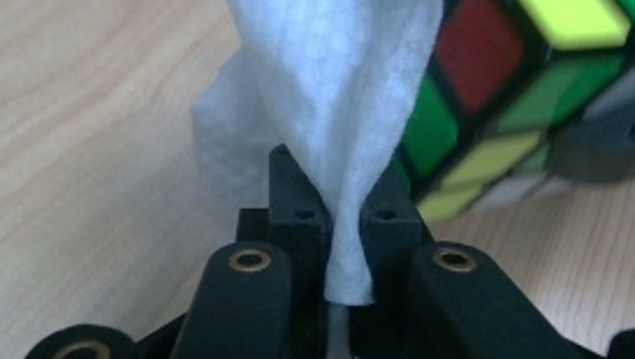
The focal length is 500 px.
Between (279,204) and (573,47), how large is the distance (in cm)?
6.5

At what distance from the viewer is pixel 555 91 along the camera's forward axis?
0.351ft

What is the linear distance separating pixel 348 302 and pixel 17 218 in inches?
4.59

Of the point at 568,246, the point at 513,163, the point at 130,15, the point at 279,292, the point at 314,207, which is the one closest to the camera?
the point at 279,292

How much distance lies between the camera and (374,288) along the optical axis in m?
0.08

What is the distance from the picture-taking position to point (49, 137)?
6.36 inches

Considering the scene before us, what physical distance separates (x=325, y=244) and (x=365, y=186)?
0.46 inches

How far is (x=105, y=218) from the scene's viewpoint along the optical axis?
15.1 cm

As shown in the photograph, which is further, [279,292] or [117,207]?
[117,207]

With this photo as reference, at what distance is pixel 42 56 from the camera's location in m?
0.18

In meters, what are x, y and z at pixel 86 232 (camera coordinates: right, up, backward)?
(-0.070, -0.016, -0.148)

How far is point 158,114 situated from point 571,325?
0.15 m

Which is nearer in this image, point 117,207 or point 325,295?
point 325,295

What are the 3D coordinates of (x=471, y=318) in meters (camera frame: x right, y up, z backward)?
(0.018, -0.017, -0.063)

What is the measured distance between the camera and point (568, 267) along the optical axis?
0.17 metres

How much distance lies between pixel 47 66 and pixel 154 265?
8.9 centimetres

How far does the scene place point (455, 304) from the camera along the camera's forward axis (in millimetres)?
66

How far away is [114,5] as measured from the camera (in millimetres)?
196

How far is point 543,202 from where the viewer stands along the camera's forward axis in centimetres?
18.1

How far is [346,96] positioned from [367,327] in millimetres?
38

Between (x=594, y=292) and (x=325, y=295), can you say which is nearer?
(x=325, y=295)

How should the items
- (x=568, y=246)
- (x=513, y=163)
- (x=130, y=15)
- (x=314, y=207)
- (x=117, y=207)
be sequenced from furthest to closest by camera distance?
(x=130, y=15)
(x=568, y=246)
(x=117, y=207)
(x=513, y=163)
(x=314, y=207)

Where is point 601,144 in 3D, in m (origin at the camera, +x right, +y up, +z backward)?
(0.062, 0.008, -0.116)
